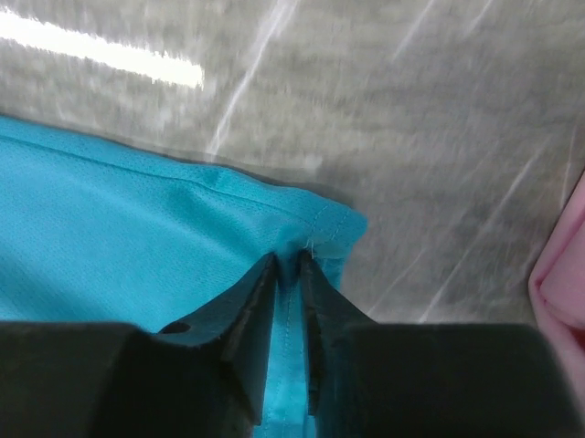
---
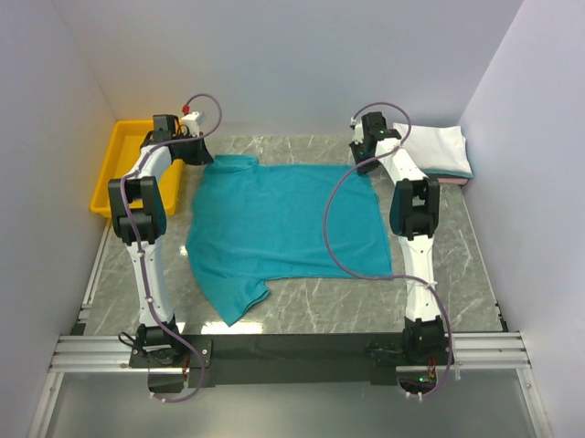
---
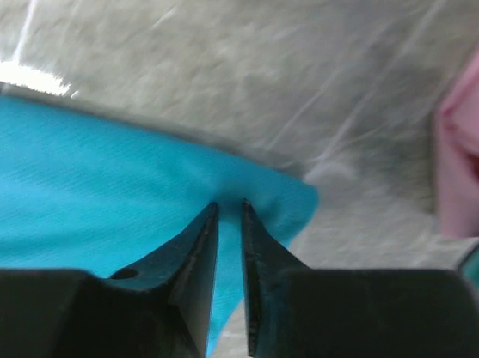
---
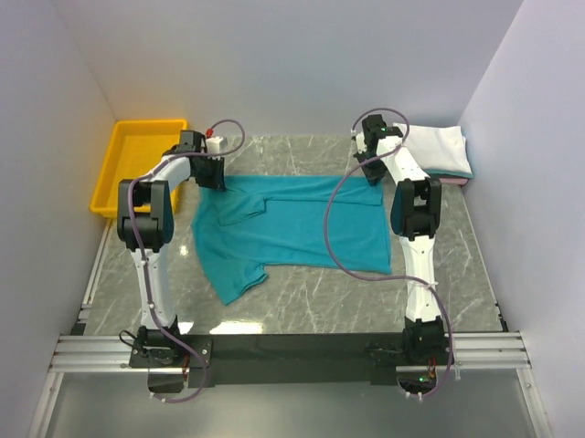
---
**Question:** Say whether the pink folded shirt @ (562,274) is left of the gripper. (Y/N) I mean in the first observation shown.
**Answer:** N

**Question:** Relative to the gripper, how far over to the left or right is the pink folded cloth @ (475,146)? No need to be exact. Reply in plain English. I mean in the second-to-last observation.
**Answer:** Approximately 9 centimeters right.

